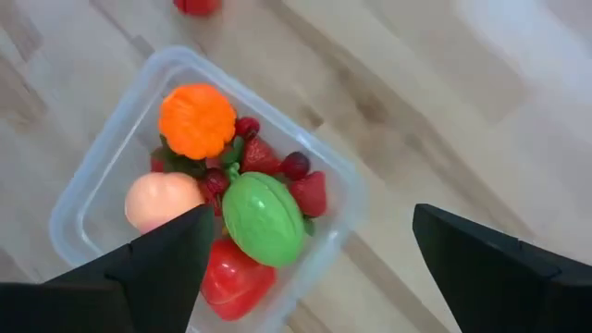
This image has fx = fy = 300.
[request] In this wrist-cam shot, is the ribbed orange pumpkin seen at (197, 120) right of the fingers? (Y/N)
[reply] N
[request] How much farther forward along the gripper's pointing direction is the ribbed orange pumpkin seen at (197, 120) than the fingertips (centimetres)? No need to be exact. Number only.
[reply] 10
